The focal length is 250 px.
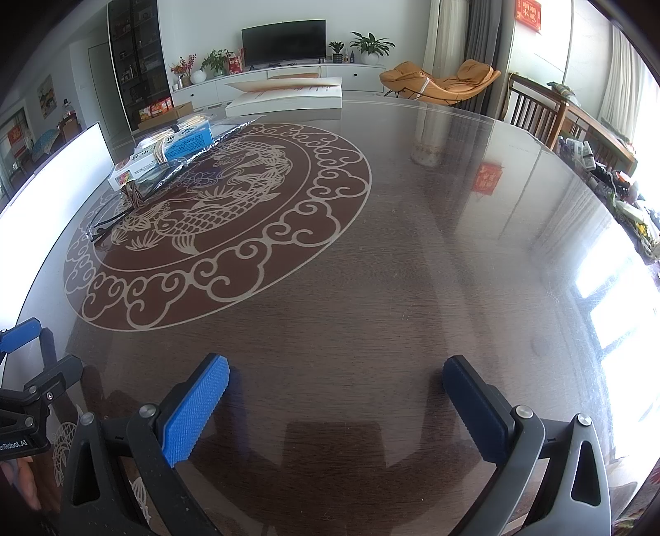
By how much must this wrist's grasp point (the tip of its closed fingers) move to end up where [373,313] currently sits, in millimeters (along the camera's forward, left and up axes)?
(1, -20, 21)

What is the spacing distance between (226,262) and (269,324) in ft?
0.18

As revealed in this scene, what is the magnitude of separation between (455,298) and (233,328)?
124mm

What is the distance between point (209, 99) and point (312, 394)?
10.420 ft

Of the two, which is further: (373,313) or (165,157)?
(165,157)

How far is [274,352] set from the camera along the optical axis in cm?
11.8

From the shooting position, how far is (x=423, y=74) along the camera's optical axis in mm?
1226

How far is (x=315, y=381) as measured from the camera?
110 mm

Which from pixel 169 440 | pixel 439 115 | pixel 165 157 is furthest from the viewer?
pixel 439 115

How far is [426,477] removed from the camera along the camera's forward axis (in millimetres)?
81

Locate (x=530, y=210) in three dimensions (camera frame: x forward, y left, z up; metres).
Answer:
(0.196, -0.203, 0.076)

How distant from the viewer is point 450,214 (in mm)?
182

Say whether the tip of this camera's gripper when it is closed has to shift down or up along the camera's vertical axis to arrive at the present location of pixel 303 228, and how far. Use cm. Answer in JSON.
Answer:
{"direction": "up", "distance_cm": 7.4}

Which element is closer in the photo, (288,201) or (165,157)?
(288,201)

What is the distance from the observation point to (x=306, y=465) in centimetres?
8.7

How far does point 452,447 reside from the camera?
8.9 cm

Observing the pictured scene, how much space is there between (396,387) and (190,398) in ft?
0.28

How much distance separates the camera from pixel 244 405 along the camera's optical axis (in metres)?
0.10

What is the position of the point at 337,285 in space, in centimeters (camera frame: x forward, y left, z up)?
(14.1, -0.2, -0.1)

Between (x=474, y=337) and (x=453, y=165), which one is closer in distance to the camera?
(x=474, y=337)

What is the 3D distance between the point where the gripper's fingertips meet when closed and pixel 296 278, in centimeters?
4.8

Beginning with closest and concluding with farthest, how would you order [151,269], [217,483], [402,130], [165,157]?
[217,483] → [151,269] → [165,157] → [402,130]

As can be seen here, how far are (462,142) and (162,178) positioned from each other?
383mm

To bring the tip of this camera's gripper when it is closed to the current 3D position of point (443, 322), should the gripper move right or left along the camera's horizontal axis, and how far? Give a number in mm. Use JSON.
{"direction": "right", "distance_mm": 58}

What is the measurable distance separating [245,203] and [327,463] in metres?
0.18

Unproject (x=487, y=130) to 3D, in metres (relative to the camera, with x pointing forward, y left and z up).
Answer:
(0.345, -0.285, 0.285)

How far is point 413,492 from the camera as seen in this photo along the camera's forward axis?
7.7 cm
